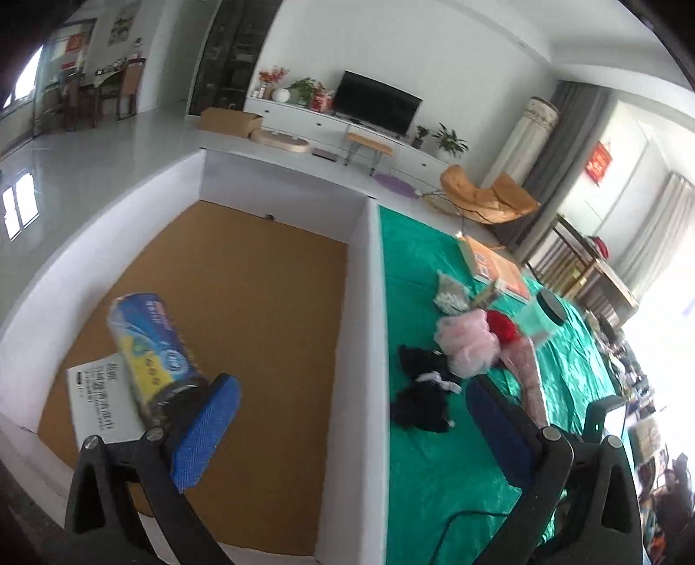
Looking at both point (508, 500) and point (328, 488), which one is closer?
point (328, 488)

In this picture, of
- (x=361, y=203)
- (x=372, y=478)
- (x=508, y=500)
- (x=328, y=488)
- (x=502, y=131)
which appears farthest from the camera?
(x=502, y=131)

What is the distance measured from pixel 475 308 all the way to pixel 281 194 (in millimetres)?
389

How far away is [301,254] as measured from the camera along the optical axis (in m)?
0.394

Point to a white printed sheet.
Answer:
(100, 400)

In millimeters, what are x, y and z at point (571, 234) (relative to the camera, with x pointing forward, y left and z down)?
(1838, -2078, -610)

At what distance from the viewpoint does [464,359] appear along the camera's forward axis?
31.2cm

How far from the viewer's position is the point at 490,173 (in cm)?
242.2

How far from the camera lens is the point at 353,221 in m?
0.422

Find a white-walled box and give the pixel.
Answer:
(367,304)

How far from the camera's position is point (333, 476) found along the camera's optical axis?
0.180 meters

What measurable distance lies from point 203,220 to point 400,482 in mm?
439

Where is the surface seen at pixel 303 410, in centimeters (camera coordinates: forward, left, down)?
(23.7, 4.6, 10.7)

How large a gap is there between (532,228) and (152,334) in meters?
2.998

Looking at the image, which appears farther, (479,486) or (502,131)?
(502,131)

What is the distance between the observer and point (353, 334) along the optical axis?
0.815ft

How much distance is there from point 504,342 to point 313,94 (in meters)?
2.864

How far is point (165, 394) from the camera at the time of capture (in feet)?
0.476

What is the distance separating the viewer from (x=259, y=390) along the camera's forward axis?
0.234 m
